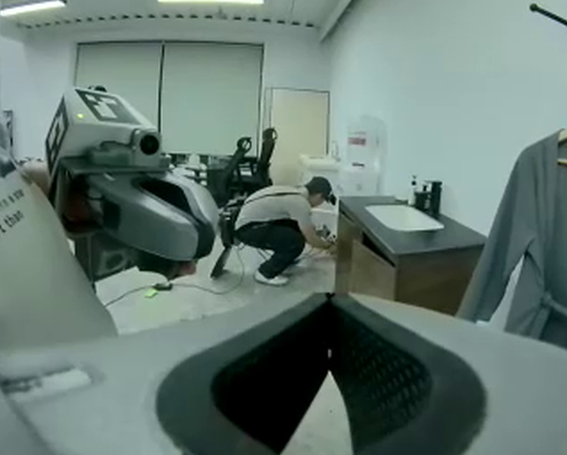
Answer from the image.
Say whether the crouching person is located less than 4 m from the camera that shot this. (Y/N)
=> Y.
